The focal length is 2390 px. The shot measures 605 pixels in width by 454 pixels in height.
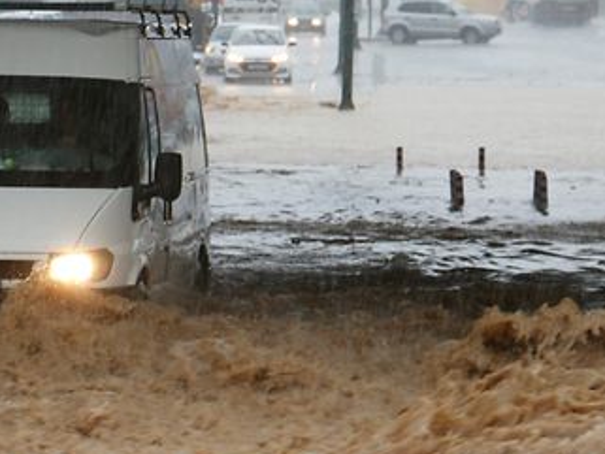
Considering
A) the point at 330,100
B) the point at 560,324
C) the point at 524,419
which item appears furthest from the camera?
the point at 330,100

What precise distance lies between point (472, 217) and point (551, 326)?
13.0m

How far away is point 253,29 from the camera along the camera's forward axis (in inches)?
2451

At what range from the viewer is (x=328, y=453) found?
1173 cm

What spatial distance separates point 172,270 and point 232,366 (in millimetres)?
979

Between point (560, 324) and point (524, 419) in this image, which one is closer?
point (524, 419)

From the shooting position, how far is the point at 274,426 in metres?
12.6

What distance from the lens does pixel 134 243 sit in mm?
13389

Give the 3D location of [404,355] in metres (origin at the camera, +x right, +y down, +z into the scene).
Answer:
(0.65, 0.82, 15.40)

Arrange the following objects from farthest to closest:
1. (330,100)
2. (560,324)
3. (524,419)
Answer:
1. (330,100)
2. (560,324)
3. (524,419)

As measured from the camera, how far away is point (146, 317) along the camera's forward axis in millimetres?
13805

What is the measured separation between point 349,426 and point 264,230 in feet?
41.1

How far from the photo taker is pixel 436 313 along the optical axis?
57.9ft

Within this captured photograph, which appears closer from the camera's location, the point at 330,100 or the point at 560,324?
the point at 560,324

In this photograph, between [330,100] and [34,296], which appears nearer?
[34,296]

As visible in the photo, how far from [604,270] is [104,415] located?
9.54 metres

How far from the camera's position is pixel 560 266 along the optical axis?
2169 cm

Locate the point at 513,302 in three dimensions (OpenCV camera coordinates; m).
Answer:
(1.64, 0.59, 18.78)

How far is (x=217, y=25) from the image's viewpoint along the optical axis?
73.5 meters

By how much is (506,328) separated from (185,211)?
2.45m

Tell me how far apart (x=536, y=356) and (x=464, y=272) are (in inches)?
302

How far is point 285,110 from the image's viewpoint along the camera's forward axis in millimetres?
48239

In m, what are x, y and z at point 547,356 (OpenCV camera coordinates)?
(1.34, 0.71, 13.26)
